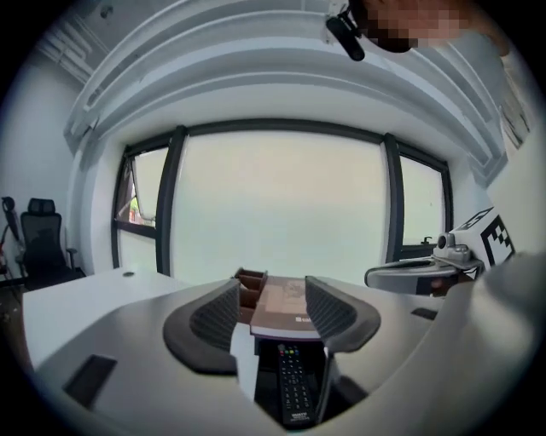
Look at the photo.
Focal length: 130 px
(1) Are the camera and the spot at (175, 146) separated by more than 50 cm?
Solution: yep
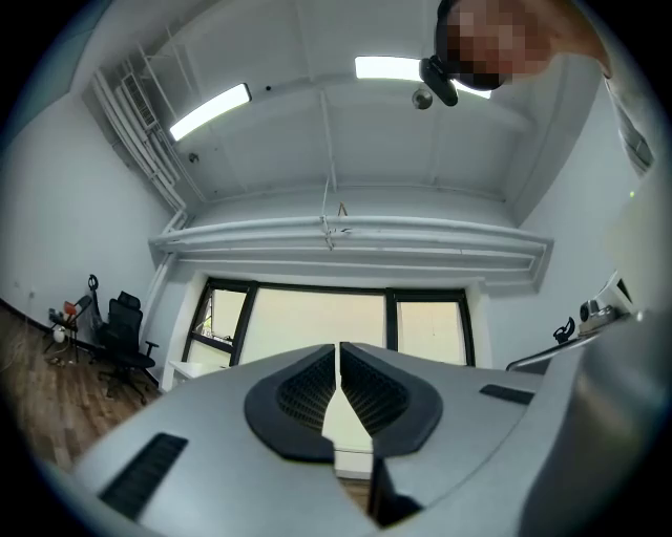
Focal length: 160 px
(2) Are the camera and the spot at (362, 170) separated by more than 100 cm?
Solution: yep
